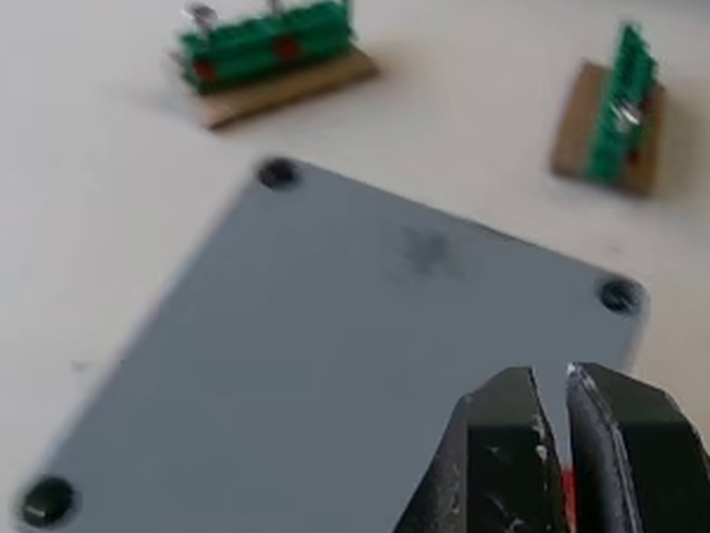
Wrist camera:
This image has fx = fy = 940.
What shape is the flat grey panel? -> It looks like a rectangle with slightly rounded corners.
How far is point column 652, row 143 from where the picture was taken, in cm? Return JSON. -> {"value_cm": 24.8}
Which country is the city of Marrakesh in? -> Marrakesh is in Morocco.
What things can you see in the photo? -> There is a flat grey panel with dark round spots at its corners, two green parts on brown bases, and a black gripper, all over a pale surface.
checking depth order, point column 652, row 479 or point column 145, row 365 nearer the camera? Return JSON. -> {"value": "point column 652, row 479"}
What's the distance from my viewpoint to the lid near column 346, row 392, in cm? Return JSON. -> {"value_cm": 13.9}
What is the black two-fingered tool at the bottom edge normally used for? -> It is a gripper, used for grasping and holding objects.
